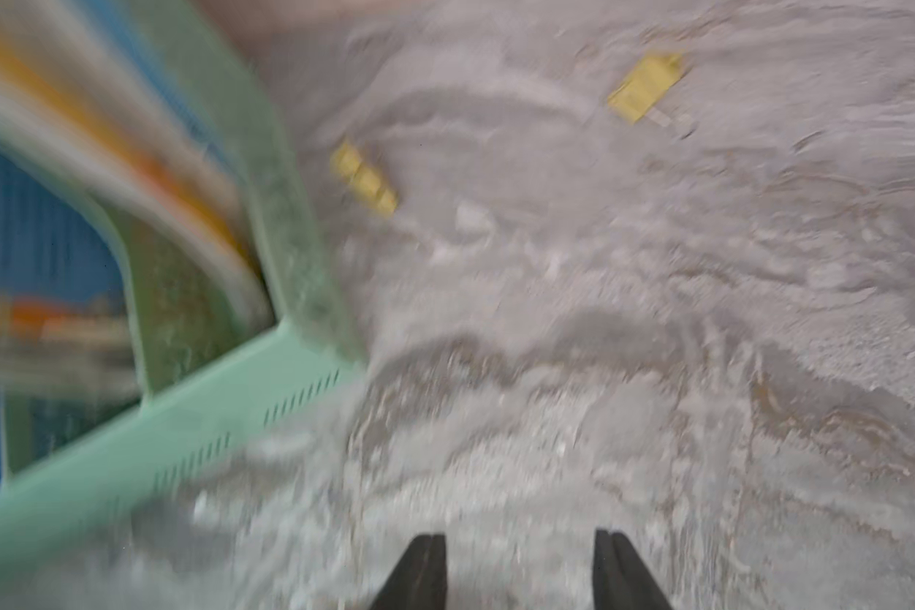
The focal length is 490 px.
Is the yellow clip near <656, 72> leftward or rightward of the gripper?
right
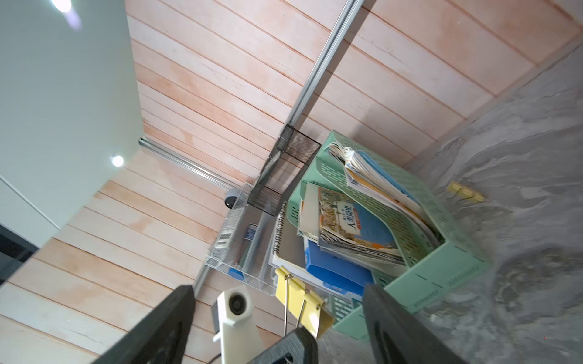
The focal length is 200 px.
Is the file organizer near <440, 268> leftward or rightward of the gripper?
right
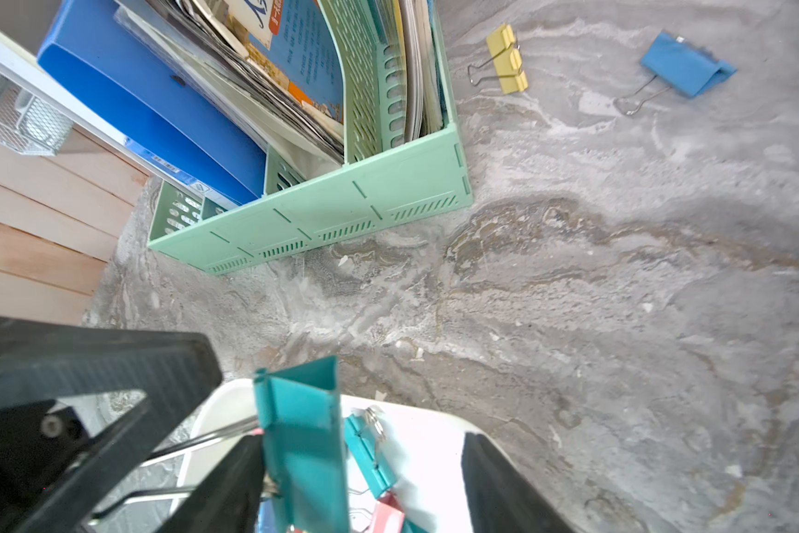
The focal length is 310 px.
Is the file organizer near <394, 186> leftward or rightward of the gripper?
right
